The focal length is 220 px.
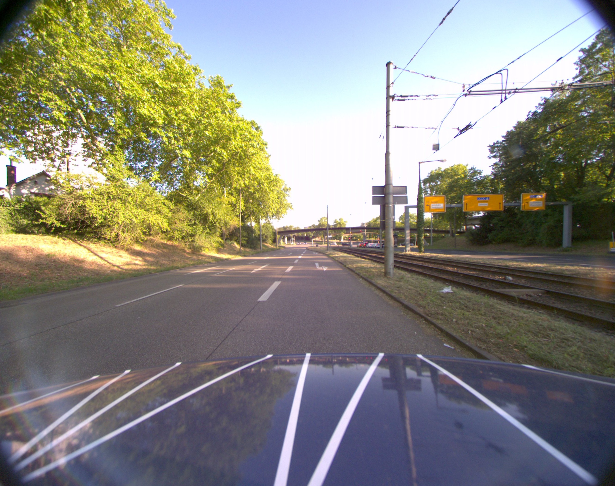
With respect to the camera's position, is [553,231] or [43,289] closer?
[43,289]

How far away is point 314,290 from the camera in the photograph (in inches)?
299

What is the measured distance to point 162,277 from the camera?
12.3 metres

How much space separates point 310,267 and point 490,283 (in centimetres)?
953

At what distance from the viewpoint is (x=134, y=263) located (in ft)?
48.6

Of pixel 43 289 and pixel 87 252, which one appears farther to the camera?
pixel 87 252

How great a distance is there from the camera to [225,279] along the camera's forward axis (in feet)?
35.5

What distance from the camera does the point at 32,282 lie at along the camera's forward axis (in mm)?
8750

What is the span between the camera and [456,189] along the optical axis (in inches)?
1836

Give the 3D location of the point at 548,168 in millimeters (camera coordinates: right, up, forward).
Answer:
(29932, 9591, 26989)

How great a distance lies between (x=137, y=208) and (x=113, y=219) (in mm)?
2513

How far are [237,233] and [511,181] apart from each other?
45.4m

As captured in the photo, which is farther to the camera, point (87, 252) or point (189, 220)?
point (189, 220)

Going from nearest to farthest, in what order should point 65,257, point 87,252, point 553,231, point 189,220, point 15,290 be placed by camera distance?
1. point 15,290
2. point 65,257
3. point 87,252
4. point 189,220
5. point 553,231

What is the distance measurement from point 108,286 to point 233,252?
22067 millimetres

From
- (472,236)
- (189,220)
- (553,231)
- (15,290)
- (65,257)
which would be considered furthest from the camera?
(472,236)

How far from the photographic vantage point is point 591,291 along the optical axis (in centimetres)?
643

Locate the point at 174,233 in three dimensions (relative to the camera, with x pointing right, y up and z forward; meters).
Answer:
(-13.93, 1.26, 22.51)

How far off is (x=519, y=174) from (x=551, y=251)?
11770mm

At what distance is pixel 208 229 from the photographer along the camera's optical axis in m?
25.5

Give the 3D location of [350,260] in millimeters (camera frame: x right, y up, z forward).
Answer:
(3177, -1184, 16476)

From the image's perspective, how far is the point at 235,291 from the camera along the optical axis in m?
7.80

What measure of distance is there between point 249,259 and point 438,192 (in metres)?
52.8
